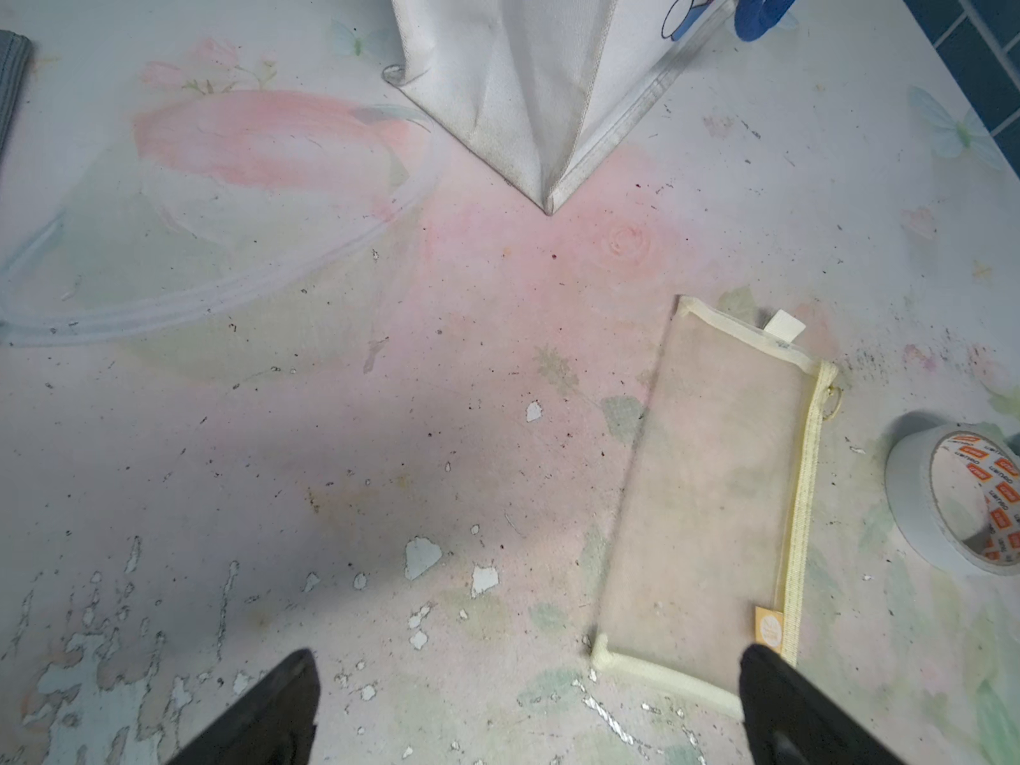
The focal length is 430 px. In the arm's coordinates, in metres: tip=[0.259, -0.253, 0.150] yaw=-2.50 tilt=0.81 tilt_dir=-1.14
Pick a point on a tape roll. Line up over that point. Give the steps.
Tape roll: pixel (948, 468)
Where the gripper would land: (471, 599)
Error right in the picture ≈ 0.339 m
Error up in the picture ≈ 0.076 m
Picture right, in the arm's axes = (cos(yaw), sin(yaw)) = (cos(-2.50), sin(-2.50)) = (-0.801, -0.598)
Picture up, in the arm's axes = (-sin(yaw), cos(yaw)) = (0.598, -0.801)
Move = error right × picture right + error up × picture up = 0.339 × (-0.801, -0.598) + 0.076 × (0.598, -0.801) = (-0.226, -0.264) m
Goal = tip + move = (0.259, -0.253) + (-0.226, -0.264) = (0.033, -0.517) m
Distance to move = √((-0.226)² + (-0.264)²) = 0.348 m
Lined up before the move (within 0.02 m)? 0.348 ≥ 0.02, so no
